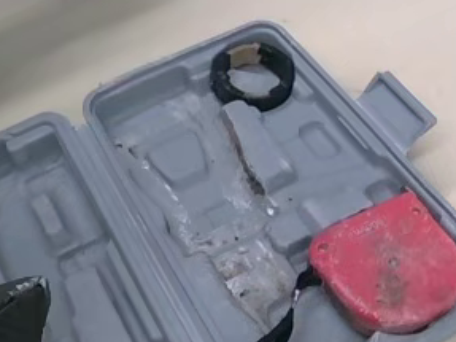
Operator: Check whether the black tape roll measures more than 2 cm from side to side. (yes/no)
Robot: Yes
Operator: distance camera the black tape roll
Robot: About 34.8 cm
